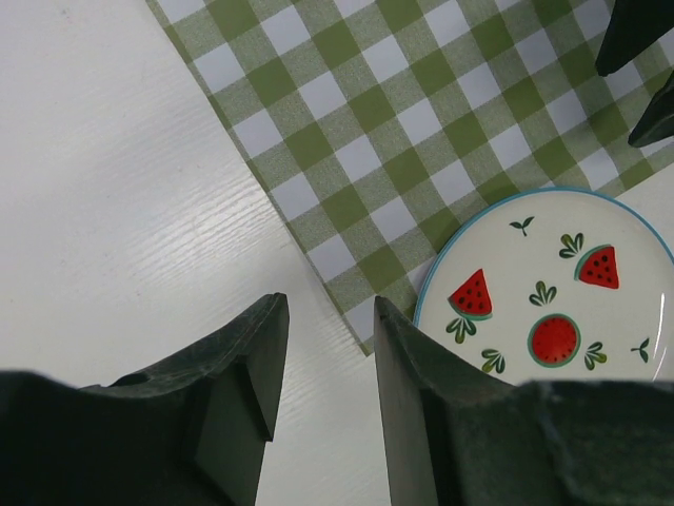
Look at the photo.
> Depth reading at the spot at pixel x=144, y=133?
roughly 10.3 in
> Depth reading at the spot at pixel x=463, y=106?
roughly 11.2 in
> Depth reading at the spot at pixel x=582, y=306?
roughly 11.8 in
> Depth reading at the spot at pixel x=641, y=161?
roughly 11.9 in
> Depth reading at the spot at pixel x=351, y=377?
roughly 11.4 in
